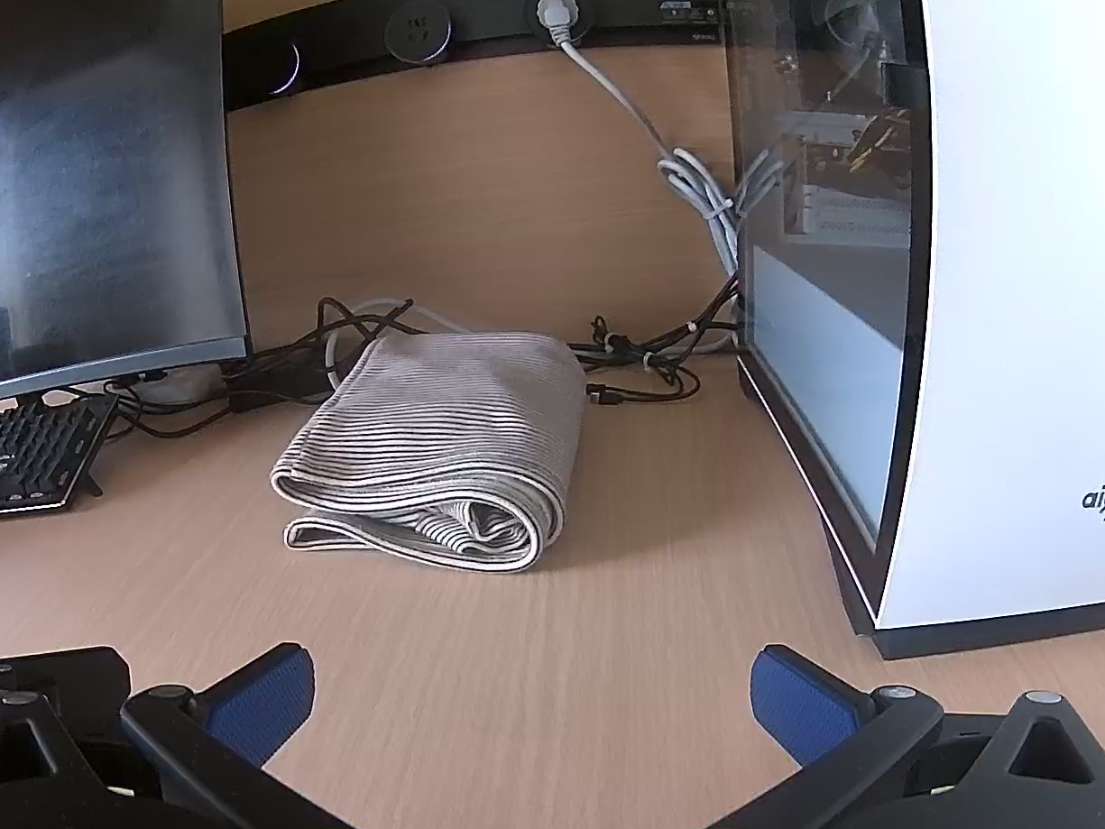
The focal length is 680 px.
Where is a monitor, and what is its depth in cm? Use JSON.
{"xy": [22, 220], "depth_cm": 41.3}
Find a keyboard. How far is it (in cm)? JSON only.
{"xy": [16, 461], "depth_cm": 45.9}
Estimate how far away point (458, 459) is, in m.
0.336
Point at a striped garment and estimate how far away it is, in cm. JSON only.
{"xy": [442, 453], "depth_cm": 34.6}
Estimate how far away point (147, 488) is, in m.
0.469
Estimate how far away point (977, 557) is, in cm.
21.9
